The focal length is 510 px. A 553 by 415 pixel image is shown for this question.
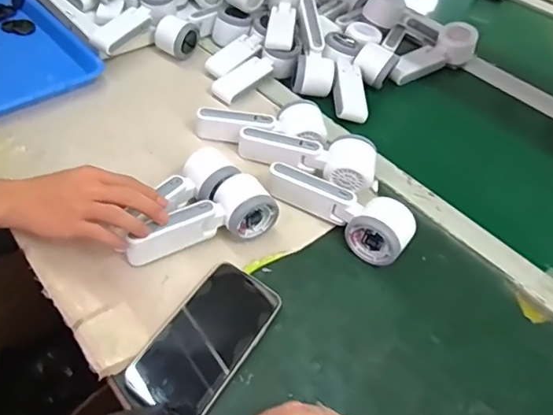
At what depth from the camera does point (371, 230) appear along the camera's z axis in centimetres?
57.4

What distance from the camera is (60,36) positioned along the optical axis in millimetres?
753

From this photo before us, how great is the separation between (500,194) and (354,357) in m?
1.487

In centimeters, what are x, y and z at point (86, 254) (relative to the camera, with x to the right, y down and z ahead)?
(-20.7, 5.1, 53.1)

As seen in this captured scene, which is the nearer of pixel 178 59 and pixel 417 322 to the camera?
pixel 417 322

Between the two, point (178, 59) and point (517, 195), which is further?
point (517, 195)

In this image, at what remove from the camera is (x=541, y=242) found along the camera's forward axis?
5.932 feet

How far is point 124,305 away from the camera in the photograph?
0.493 m

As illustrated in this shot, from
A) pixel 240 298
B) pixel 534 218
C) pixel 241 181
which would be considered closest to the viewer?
pixel 240 298

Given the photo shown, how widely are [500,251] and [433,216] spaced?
0.262 ft

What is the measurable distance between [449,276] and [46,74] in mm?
613

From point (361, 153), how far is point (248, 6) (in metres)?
0.335

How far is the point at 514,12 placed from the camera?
1174mm

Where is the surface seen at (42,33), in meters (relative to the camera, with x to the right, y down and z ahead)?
(-0.387, -0.288, 0.764)

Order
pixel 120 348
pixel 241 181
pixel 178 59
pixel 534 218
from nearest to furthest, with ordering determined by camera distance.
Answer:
1. pixel 120 348
2. pixel 241 181
3. pixel 178 59
4. pixel 534 218

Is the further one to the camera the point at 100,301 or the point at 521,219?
the point at 521,219

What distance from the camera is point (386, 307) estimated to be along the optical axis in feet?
1.825

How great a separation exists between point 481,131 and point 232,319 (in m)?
1.497

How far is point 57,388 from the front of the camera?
97.7 centimetres

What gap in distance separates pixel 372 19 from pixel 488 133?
1040mm

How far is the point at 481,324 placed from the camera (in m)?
0.561

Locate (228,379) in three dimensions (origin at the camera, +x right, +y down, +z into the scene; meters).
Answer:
(-0.047, 0.152, 0.474)

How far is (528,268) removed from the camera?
643 mm
